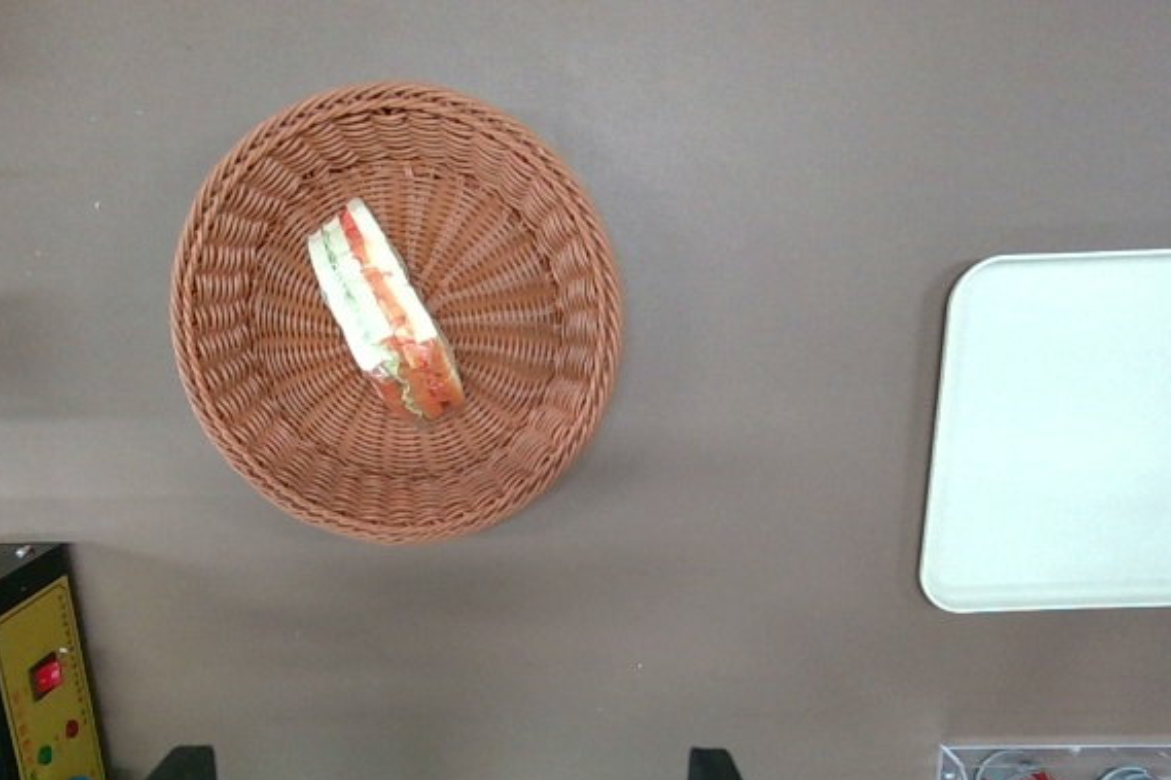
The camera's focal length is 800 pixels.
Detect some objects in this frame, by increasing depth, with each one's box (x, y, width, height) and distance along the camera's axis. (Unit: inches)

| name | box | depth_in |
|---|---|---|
| wrapped sandwich | [307, 200, 156, 224] | 17.8 |
| brown wicker basket | [171, 84, 451, 459] | 21.5 |
| white tray | [920, 249, 251, 364] | 23.3 |

